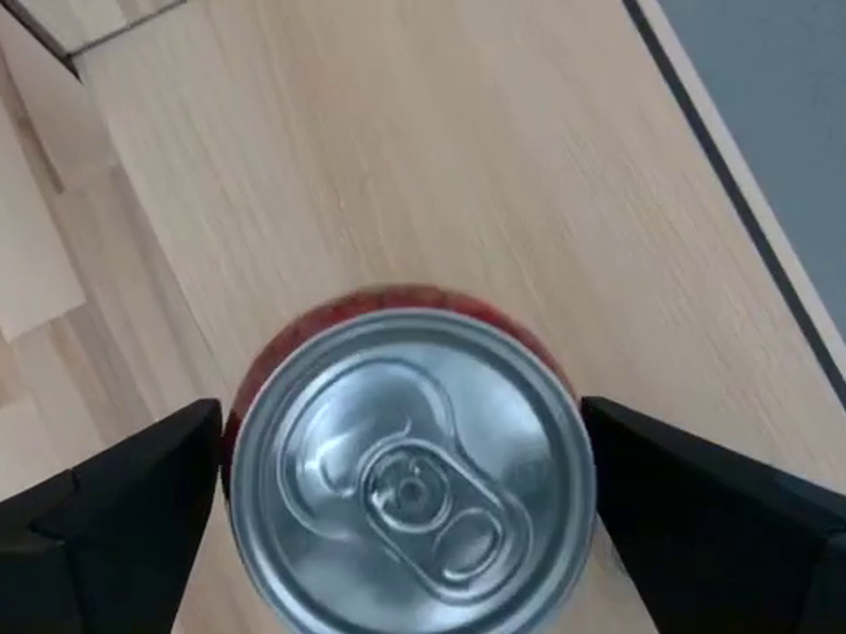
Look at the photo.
1. From this vantage point, how far off is the glossy red can @ (399, 467)? Roughly is fine.
roughly 8 cm
